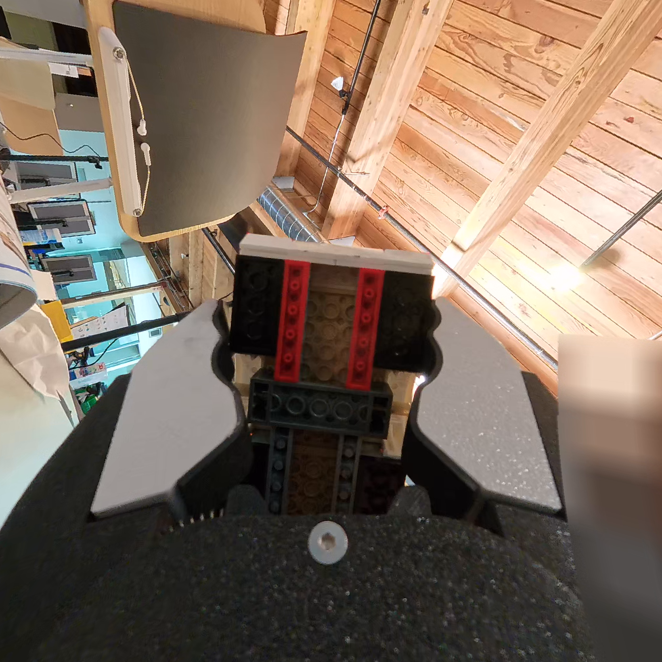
Between the wood-framed grey panel at (193,102) and the surface at (511,81), the one that comes first in depth is the wood-framed grey panel at (193,102).
Going straight from the surface at (441,217) to the brick-built vehicle at (332,311) covers 2.88 meters.
The photo places the surface at (610,121) at a depth of 1.76 meters.
